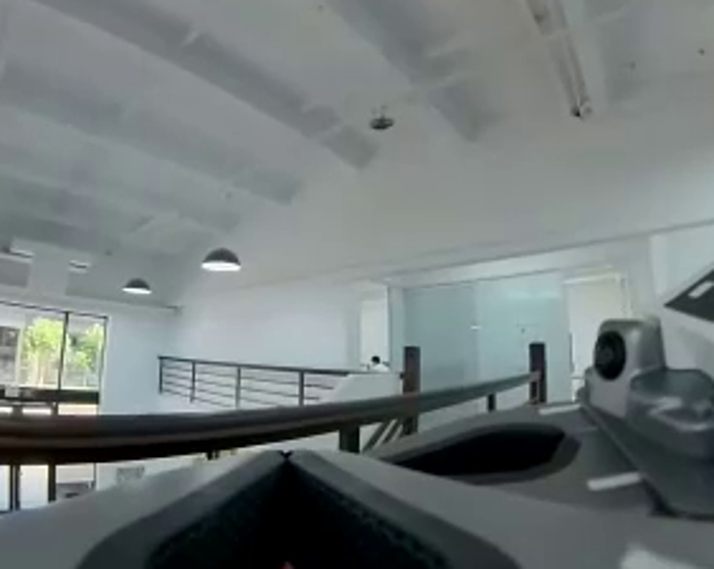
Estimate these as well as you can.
Weighing the spot at pixel (403, 223) against the spot at pixel (272, 385) for camera distance, the nearer is the spot at pixel (403, 223).
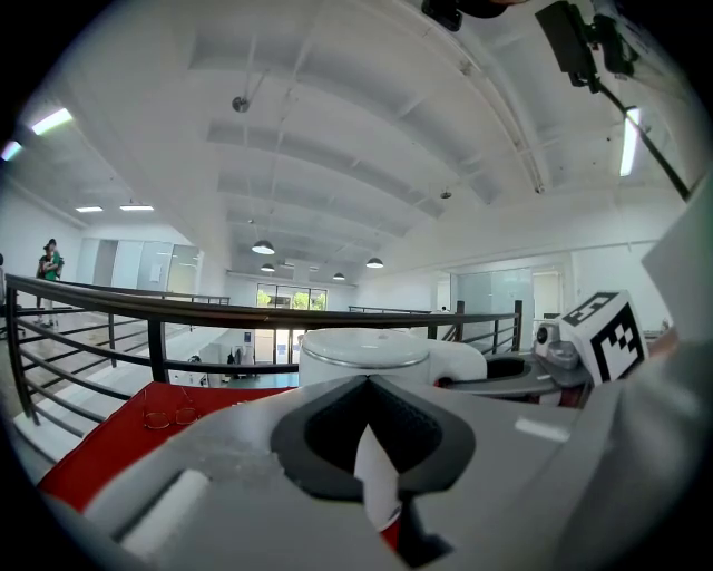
Weighing the spot at pixel (283, 207) against the spot at pixel (331, 288) for camera distance, the nearer is the spot at pixel (283, 207).
